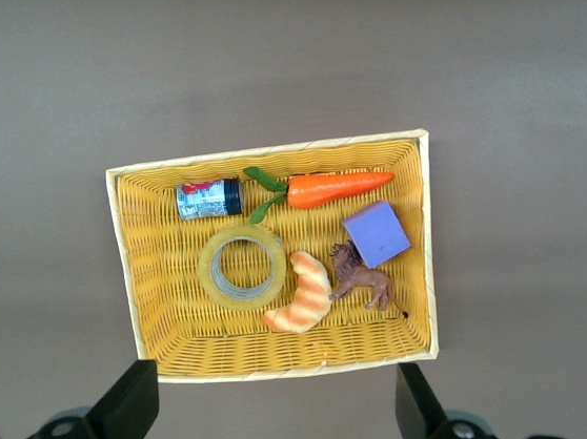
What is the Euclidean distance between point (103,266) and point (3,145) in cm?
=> Approx. 21.1cm.
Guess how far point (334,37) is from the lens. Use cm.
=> Approx. 53.7cm.
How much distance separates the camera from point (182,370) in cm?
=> Approx. 54.0cm.
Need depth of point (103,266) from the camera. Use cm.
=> Approx. 58.0cm.
